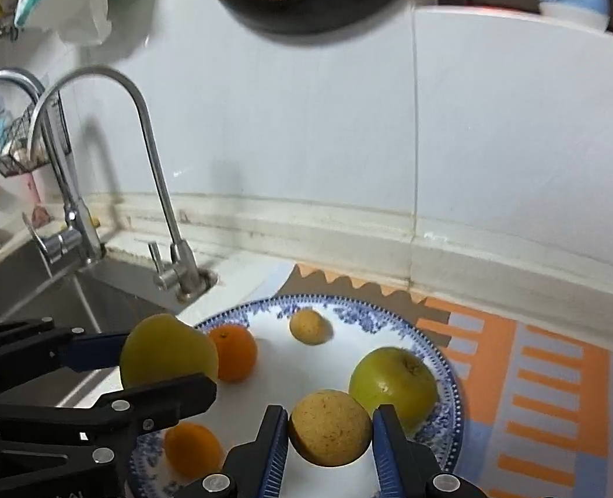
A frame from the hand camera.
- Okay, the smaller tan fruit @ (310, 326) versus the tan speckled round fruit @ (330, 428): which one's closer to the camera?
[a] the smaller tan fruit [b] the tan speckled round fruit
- [b]
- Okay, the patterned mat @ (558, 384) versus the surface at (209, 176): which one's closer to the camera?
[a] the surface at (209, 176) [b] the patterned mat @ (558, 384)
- [b]
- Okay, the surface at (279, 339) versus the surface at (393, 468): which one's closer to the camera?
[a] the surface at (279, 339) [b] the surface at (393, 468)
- [b]
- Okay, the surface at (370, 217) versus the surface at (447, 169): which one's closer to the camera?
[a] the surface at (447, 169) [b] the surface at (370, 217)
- [a]
